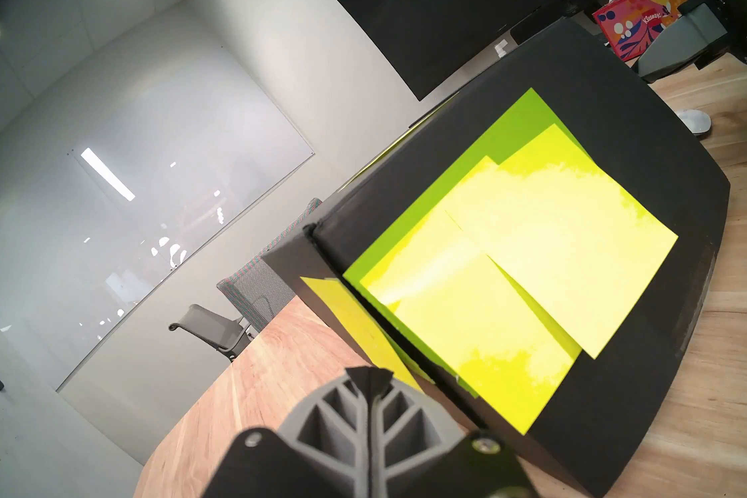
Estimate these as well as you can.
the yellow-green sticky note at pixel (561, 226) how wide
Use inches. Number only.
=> 2.9
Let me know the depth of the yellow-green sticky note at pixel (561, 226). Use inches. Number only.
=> 4.8
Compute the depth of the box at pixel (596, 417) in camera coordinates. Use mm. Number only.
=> 111
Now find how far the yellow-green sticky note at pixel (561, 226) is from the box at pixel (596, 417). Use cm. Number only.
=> 7.4
